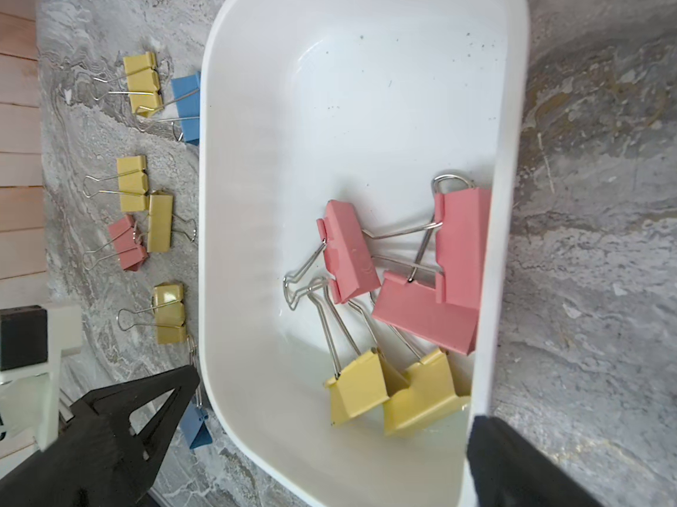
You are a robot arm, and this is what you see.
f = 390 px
What 3D move in camera directions (left/right, up/down, forward/back) takes the blue clip at [184, 87] to the position of the pink clip at [407, 307]? Report lengths in centimeters.
=> Right: 14.6 cm, then down: 13.9 cm, then back: 10.9 cm
If the goal is clearance from the yellow clip at [161, 209], is the correct sideways move for the gripper right or left?
=> Right
For reaching the blue clip at [184, 87], does the yellow clip at [161, 209] go up or down in the picture?
=> Up
Answer farther or closer: relative to the camera, which way must the pink clip at [407, 307] move to reach the yellow clip at [161, 209]?
=> Farther
